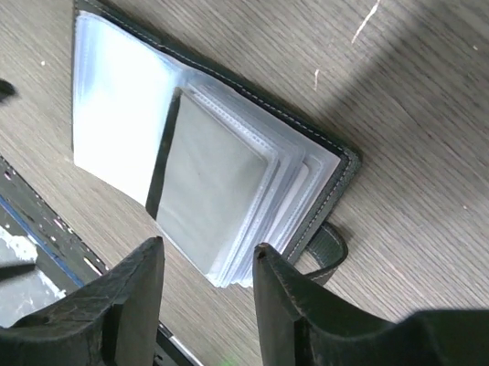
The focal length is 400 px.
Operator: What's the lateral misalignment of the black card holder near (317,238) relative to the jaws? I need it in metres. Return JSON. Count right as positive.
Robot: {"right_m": 0.052}
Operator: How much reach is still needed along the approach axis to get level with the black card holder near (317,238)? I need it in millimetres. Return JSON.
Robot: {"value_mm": 24}
